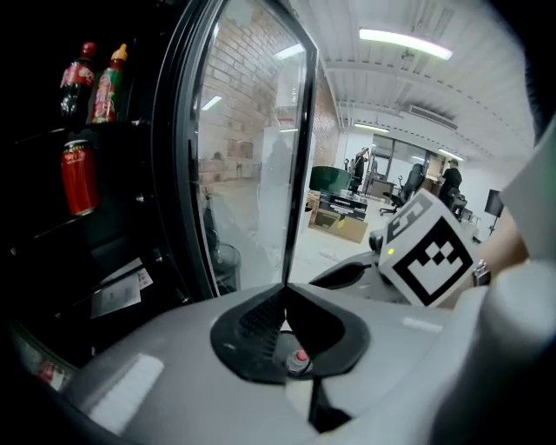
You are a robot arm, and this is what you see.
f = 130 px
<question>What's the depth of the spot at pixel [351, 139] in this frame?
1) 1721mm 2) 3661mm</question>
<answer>2) 3661mm</answer>
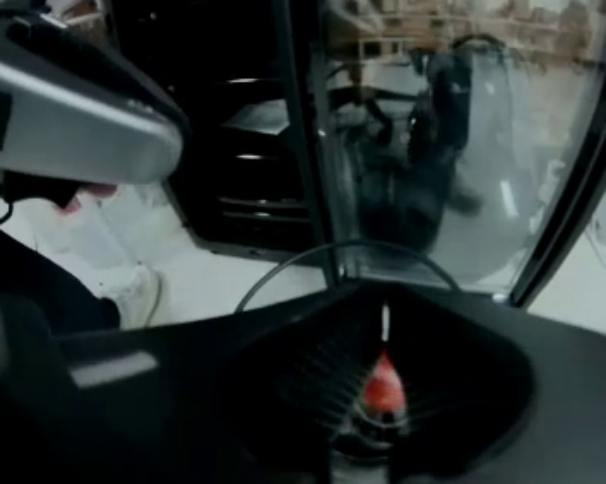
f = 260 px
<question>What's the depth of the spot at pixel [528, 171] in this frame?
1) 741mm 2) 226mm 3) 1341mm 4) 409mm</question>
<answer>2) 226mm</answer>
